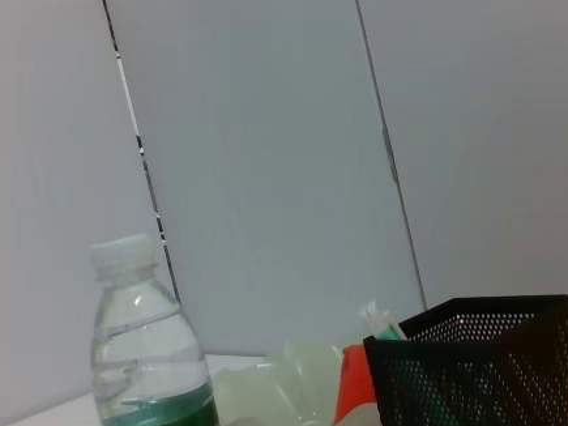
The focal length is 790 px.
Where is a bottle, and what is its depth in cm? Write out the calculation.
Location: (154, 396)
Opposite edges: (94, 387), (206, 362)
Size in pixels = √((206 − 94)² + (387 − 362)²) = 115 px
Real size ≈ 5.7 cm
Depth = focal length × real size ÷ size in pixels = 790 × 5.7 ÷ 115 = 39.2 cm
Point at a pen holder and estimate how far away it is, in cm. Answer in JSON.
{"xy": [477, 390], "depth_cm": 32.3}
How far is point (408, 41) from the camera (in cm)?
63.4
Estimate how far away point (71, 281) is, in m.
0.883
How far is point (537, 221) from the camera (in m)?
0.582
